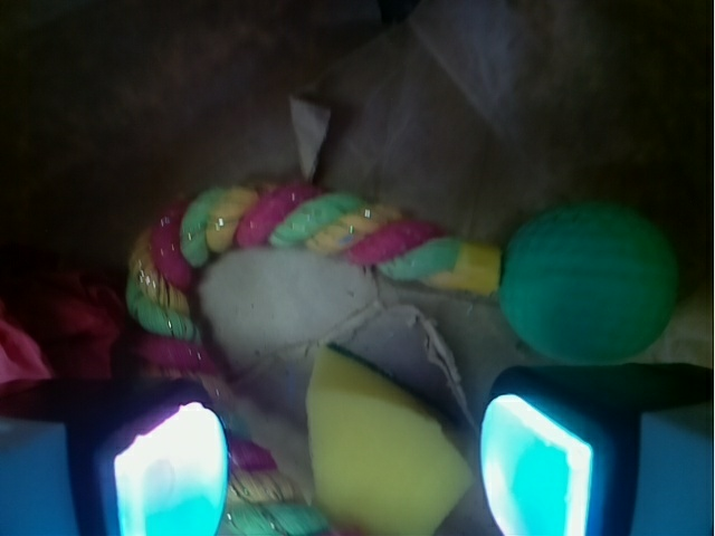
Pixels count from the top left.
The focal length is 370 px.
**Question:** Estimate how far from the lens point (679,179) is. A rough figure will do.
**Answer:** 3 inches.

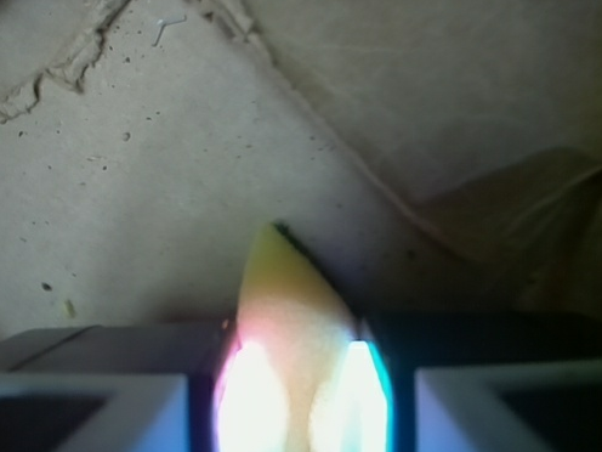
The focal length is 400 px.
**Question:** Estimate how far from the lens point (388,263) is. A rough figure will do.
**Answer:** 3 inches.

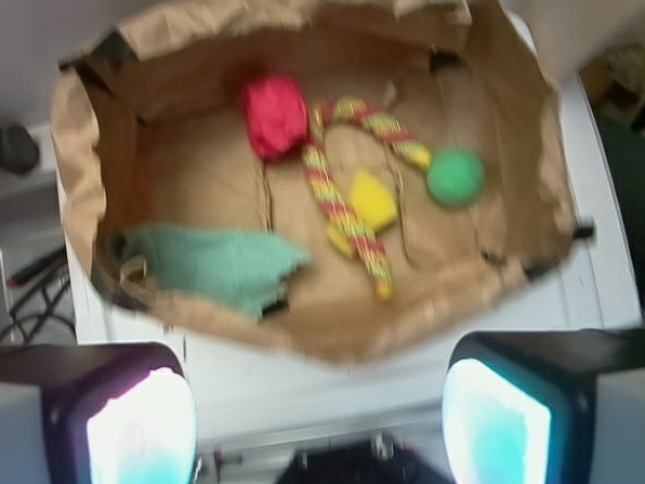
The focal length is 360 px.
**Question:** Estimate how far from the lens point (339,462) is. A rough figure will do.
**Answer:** 10 inches.

